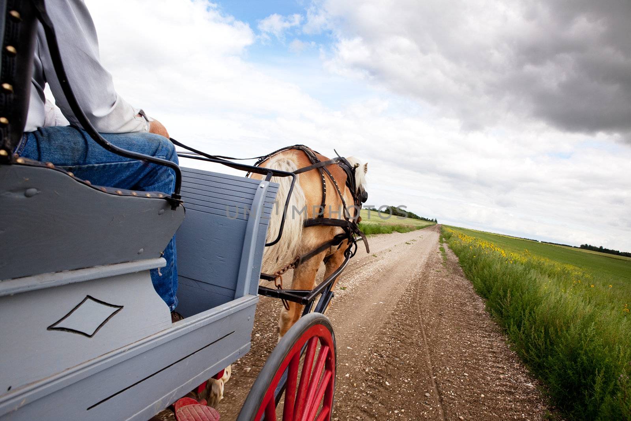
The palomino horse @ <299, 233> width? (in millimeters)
Just about 712 millimeters.
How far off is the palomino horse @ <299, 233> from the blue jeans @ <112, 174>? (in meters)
roughly 1.129 meters
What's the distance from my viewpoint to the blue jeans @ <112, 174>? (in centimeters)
Somewhere near 122.3 centimeters.
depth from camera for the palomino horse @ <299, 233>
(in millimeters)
Maybe 2166 millimeters.
